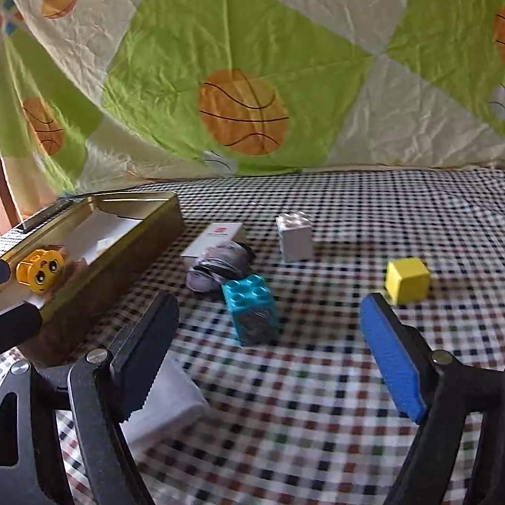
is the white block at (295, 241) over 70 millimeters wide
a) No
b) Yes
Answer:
a)
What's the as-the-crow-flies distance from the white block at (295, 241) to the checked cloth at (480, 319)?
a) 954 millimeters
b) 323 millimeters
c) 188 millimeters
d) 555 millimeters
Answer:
c)
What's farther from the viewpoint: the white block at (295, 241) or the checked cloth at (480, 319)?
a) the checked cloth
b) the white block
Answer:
b)
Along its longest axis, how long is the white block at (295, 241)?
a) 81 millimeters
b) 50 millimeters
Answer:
b)
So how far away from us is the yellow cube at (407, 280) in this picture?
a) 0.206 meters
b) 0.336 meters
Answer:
a)
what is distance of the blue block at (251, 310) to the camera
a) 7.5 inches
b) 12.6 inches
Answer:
a)
